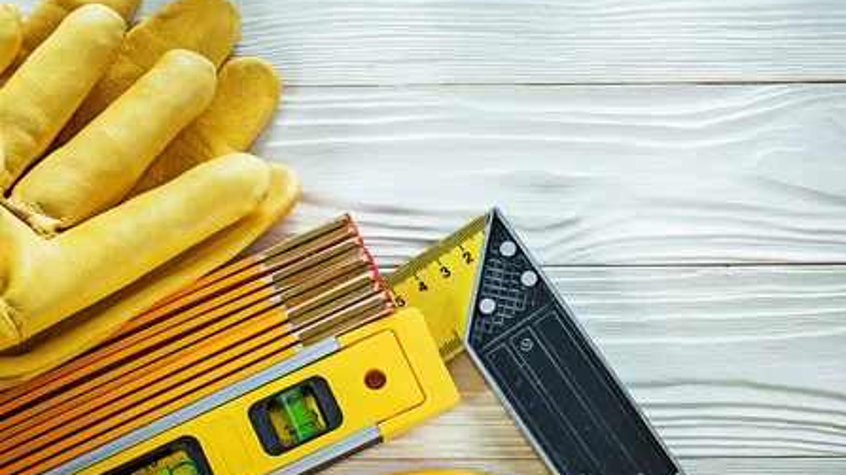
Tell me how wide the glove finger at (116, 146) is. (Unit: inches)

Something like 1.0 in.

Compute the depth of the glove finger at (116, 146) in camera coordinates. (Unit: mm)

Roughly 482 mm from the viewpoint.

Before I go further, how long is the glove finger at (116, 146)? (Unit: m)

Best guess, 0.086 m.

